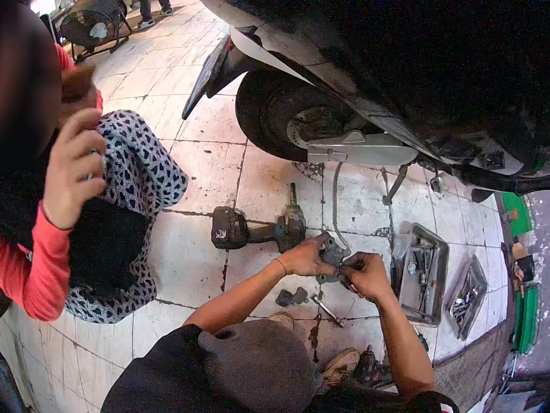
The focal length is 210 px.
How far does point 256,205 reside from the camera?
70.3 cm

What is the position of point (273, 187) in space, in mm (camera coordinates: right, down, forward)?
(-6, -68, 738)

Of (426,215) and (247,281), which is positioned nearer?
(247,281)

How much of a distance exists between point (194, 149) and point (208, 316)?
0.62m

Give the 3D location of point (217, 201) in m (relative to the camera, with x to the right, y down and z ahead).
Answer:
(-0.190, -0.018, 0.686)

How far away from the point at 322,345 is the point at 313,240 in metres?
0.37

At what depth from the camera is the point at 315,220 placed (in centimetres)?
71.0

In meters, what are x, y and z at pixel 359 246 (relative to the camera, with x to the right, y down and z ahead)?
(0.299, 0.139, 0.700)

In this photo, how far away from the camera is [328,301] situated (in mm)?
615

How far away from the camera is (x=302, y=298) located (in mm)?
607

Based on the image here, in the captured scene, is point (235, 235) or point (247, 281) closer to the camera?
point (247, 281)

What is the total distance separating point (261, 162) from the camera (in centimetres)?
77.2

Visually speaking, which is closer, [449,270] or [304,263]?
[304,263]

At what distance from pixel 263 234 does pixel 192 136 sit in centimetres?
49.8

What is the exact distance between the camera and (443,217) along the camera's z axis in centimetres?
80.9

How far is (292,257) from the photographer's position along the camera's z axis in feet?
1.37

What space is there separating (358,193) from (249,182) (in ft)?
1.38

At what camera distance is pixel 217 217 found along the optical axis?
0.60 meters

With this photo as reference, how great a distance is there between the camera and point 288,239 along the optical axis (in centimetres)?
61.6

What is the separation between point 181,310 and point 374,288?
536mm

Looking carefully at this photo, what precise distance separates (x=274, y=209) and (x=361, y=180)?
38.2 cm

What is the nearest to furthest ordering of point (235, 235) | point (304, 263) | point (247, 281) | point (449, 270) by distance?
point (247, 281) < point (304, 263) < point (235, 235) < point (449, 270)

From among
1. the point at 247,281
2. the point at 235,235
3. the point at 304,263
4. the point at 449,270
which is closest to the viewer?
the point at 247,281
